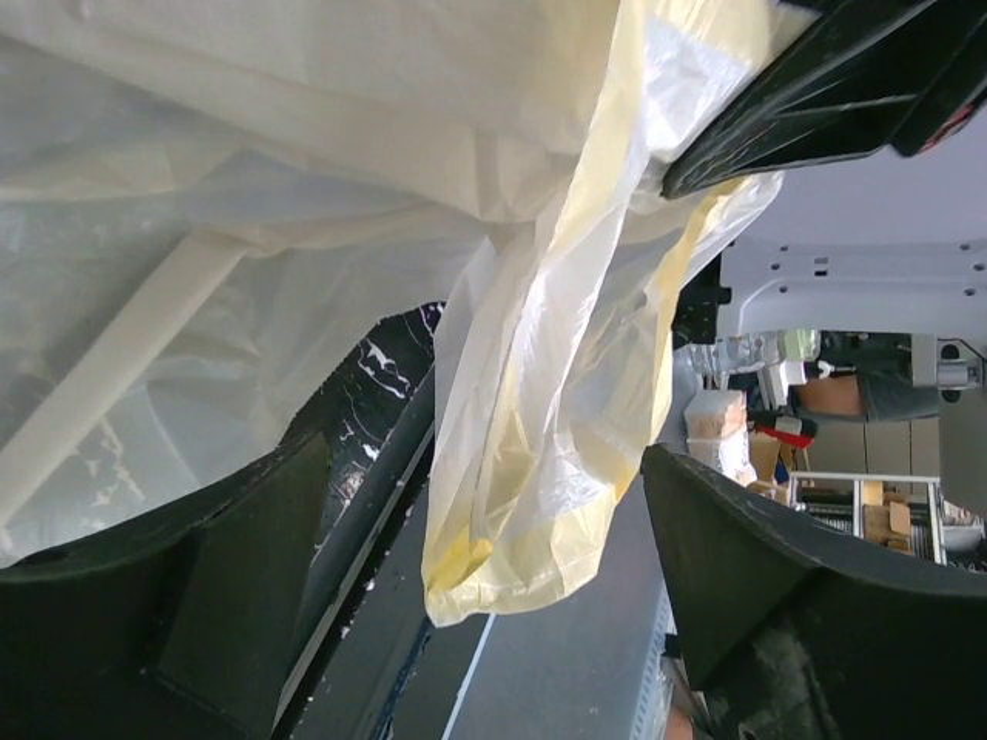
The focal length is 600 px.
How far should you strafe to line up with the trash bag at (249, 181)? I need it in cm. Use signs: + is right.
-10.6

if the hand moves 9 cm straight ahead, does it still fall short of the trash bag at (249, 181)
Yes.

